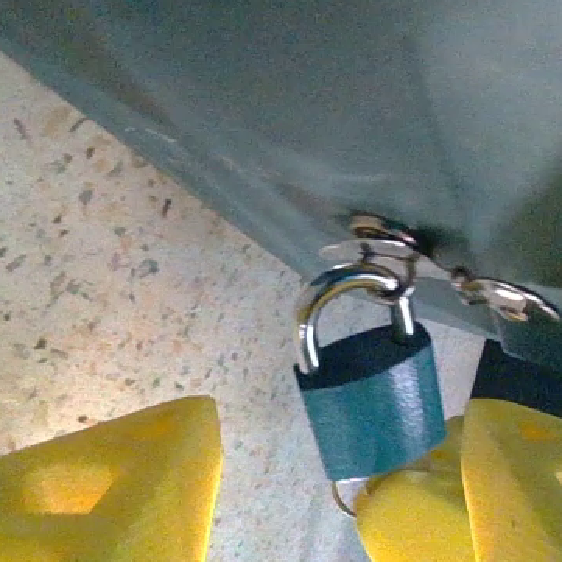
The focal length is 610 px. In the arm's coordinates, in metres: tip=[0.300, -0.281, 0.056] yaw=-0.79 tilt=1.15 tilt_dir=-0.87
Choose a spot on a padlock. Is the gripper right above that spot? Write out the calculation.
Padlock: pixel (369, 394)
Where the gripper would land: (113, 342)
Error right in the image ≈ 0.011 m
Error up in the image ≈ -0.002 m
Image right, in the arm's axes = (cos(yaw), sin(yaw)) = (cos(-0.79), sin(-0.79)) = (0.704, -0.710)
Image up, in the arm's axes = (-sin(yaw), cos(yaw)) = (0.710, 0.704)
Move = error right · image right + error up · image up = 0.011 · (0.704, -0.710) + (-0.002) · (0.710, 0.704) = (0.006, -0.009) m
New position = tip + move = (0.300, -0.281) + (0.006, -0.009) = (0.306, -0.290) m
Length of the move = √(0.006² + (-0.009)²) = 0.011 m
Lined up (within 0.02 m)? 0.011 < 0.02, so yes
